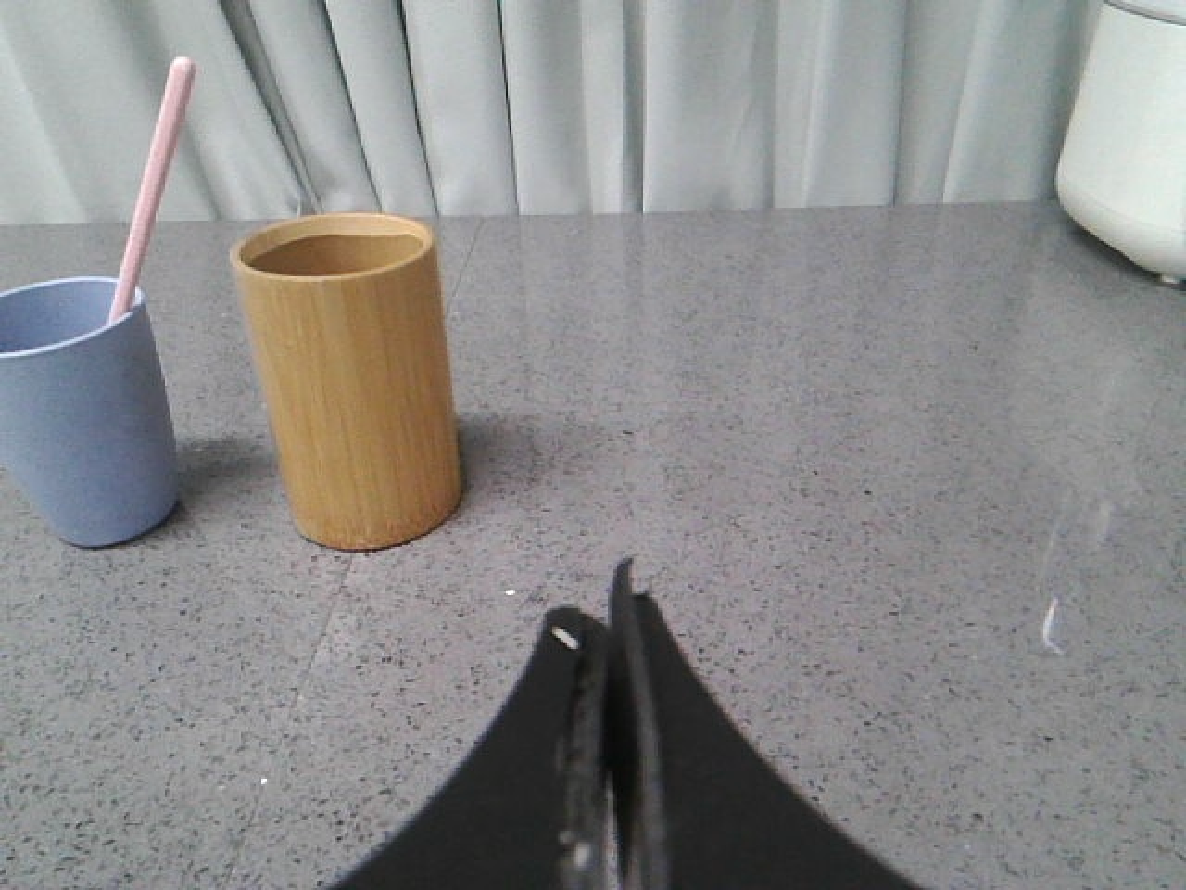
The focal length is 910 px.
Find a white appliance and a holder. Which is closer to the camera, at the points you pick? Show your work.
White appliance: pixel (1131, 130), depth: about 60.7 cm
Holder: pixel (351, 381), depth: about 36.5 cm
Depths: 36.5 < 60.7
Answer: holder
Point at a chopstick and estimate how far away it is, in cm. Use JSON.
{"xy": [152, 180], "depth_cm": 35.9}
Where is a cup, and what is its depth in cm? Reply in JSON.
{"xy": [82, 408], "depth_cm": 37.6}
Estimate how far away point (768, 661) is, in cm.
34.7
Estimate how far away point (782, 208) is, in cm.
79.5
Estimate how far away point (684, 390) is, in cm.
52.7
